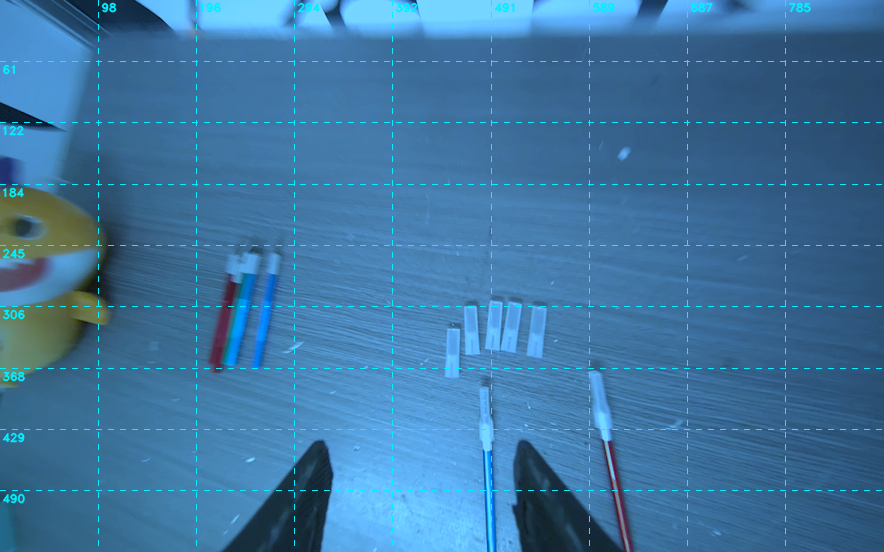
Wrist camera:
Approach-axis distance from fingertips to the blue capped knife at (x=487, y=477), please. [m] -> roughly 0.105 m
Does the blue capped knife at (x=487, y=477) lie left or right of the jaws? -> right
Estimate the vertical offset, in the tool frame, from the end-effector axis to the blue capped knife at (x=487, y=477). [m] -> 0.176 m down
